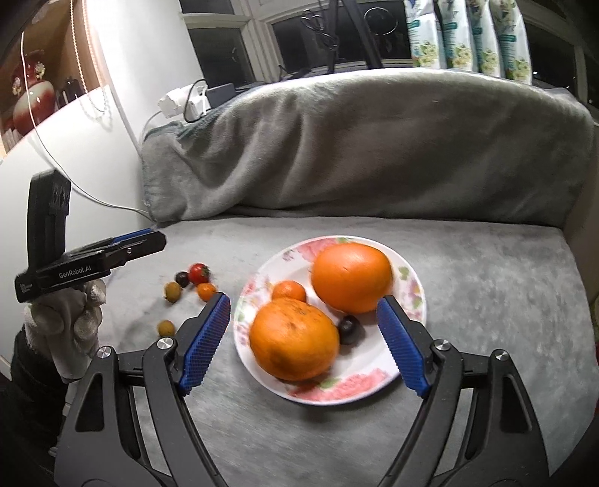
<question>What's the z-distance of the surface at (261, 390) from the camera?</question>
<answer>17.5 cm</answer>
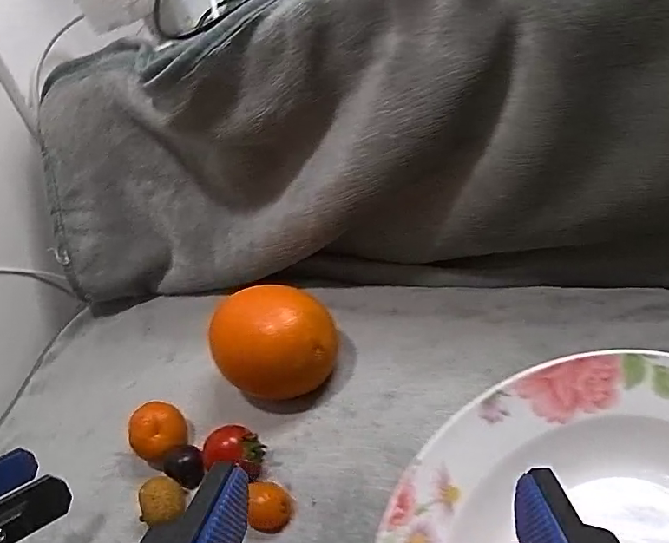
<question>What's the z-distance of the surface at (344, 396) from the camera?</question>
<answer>28.7 cm</answer>
